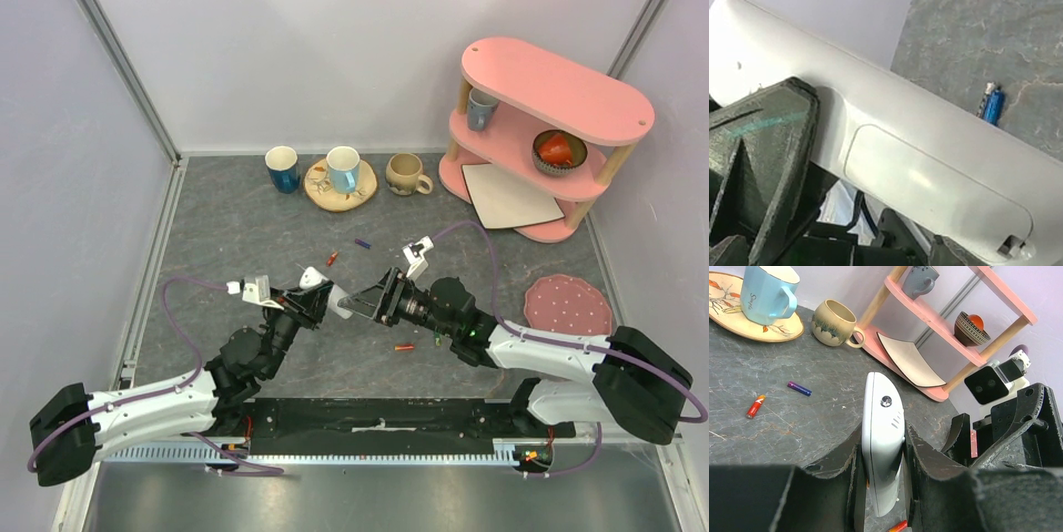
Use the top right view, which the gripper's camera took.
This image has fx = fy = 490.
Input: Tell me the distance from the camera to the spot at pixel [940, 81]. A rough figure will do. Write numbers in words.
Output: Twenty-one inches.
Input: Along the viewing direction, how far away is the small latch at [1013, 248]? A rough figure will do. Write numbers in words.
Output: Six inches.
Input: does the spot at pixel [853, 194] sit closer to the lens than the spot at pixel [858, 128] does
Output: No.
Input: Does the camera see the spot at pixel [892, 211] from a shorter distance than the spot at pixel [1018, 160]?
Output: No.
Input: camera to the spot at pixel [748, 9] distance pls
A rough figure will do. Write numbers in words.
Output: Six inches.
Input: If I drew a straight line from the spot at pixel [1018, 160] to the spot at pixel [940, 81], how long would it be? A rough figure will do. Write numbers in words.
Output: Fifteen inches.
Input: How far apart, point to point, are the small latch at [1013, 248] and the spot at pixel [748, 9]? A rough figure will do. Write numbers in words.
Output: Four inches.
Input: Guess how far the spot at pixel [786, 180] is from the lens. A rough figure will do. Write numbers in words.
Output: Six inches.
